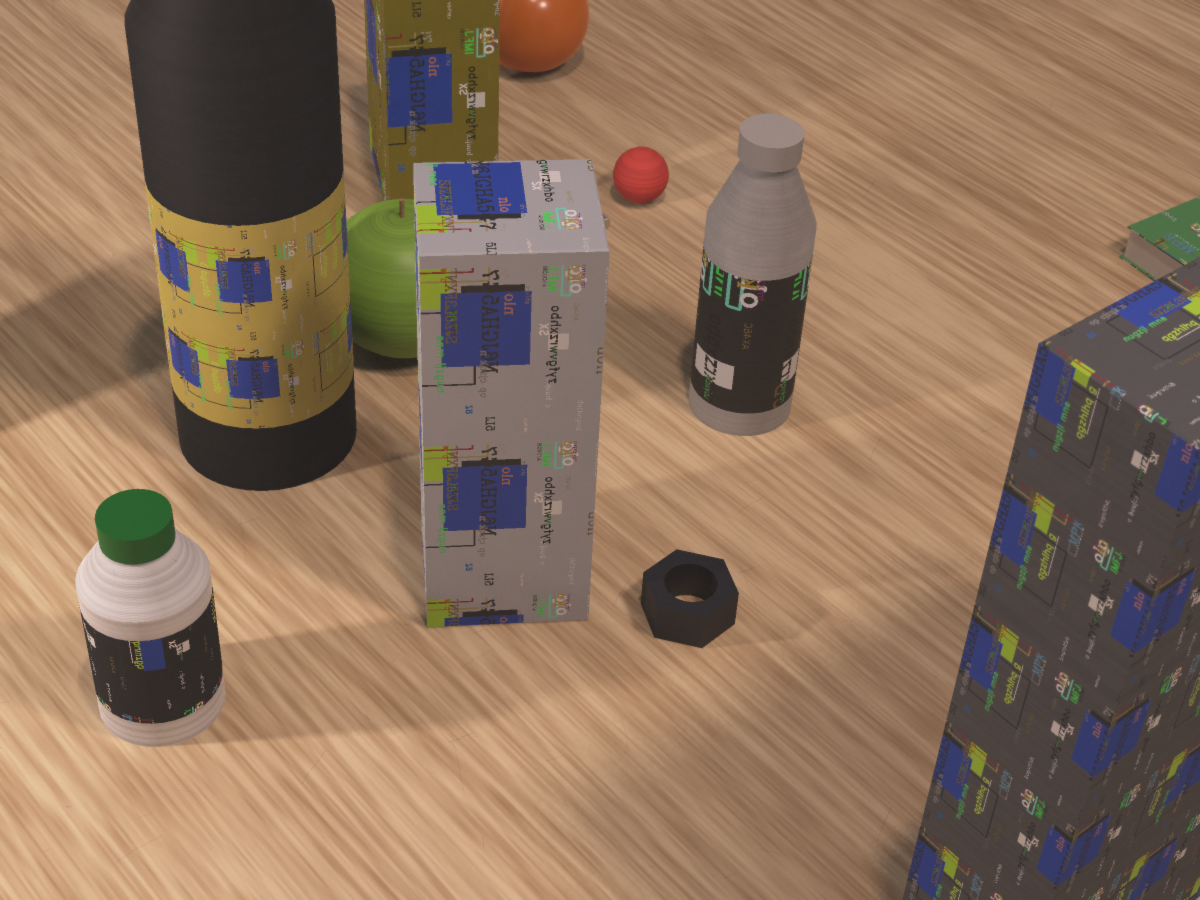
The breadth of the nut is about 4.4 centimeters.
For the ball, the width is 3.2 centimeters.
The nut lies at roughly 89.1 centimeters from the camera.
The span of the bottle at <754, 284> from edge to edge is 5.1 centimeters.
